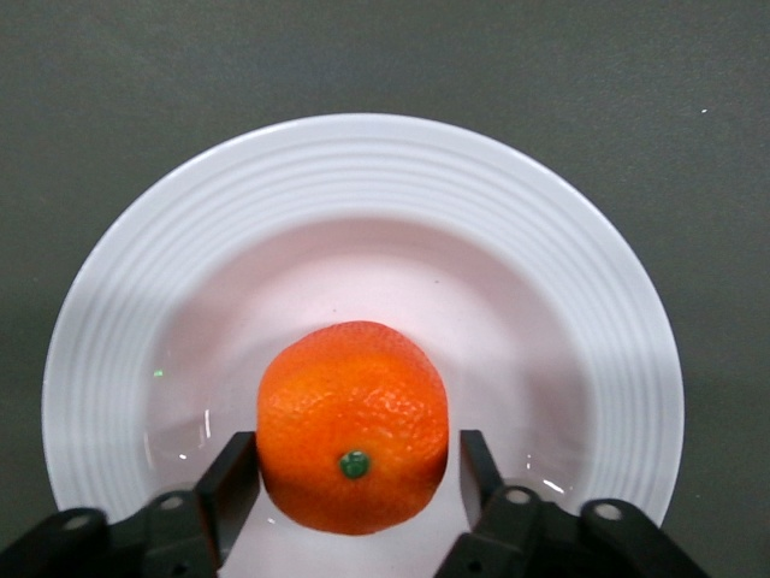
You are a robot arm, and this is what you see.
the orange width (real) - 6 cm.
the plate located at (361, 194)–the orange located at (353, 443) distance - 8 cm.
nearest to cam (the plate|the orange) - The orange.
